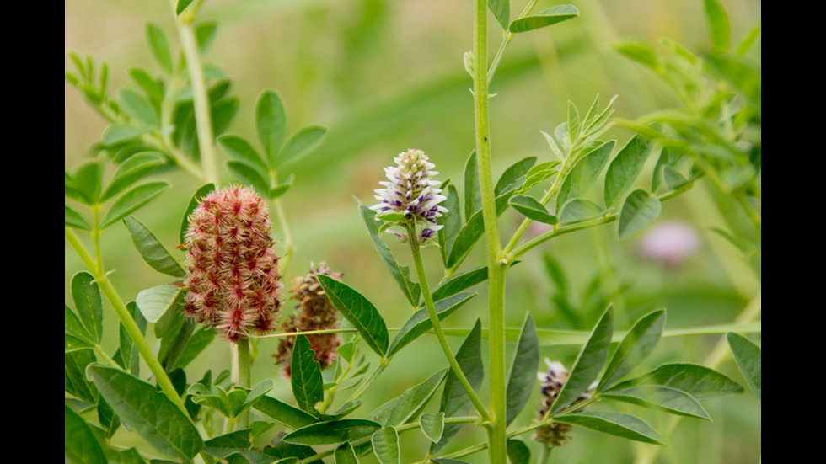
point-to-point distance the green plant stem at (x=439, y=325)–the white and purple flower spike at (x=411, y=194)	3.1 centimetres
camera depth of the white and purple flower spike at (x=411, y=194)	24.9 centimetres
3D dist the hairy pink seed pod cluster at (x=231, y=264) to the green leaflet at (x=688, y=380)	11.6 centimetres
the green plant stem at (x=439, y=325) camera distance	24.2 centimetres
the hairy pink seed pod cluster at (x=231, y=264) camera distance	25.2 centimetres
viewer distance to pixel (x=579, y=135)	25.7 centimetres
